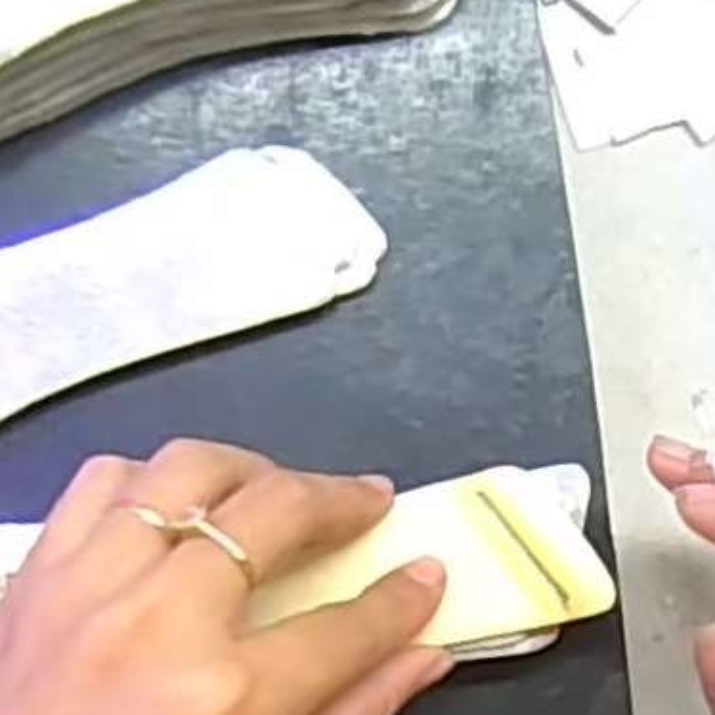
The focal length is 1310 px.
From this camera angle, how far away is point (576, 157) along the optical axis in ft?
1.26

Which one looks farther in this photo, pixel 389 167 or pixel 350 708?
pixel 389 167

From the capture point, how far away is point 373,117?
367mm

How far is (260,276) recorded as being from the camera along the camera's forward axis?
354 mm

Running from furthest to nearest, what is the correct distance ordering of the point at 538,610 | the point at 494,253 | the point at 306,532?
the point at 494,253, the point at 538,610, the point at 306,532

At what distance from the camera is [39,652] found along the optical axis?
269 millimetres

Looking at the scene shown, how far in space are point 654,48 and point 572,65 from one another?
24 millimetres

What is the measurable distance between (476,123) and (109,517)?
0.15m

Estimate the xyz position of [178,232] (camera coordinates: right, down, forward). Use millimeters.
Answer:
(-47, -33, 356)

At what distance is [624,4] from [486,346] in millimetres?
110

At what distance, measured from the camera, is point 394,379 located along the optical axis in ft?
1.18

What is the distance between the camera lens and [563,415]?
0.36 metres

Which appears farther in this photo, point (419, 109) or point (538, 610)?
point (419, 109)

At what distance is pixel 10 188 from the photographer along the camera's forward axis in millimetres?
369

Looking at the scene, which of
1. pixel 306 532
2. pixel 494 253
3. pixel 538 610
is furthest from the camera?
pixel 494 253

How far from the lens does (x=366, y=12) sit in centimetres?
35.9

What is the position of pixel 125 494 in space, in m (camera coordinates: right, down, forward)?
(-0.051, 0.030, 0.292)

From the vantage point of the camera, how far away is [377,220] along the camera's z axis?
0.36 m

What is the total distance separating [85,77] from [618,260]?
6.18 inches

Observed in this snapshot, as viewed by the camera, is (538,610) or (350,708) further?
(538,610)

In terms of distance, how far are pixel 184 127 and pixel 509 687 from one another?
0.18 metres

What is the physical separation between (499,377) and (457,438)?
2.0cm

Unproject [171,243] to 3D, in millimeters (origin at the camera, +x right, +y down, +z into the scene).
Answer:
(-49, -30, 355)
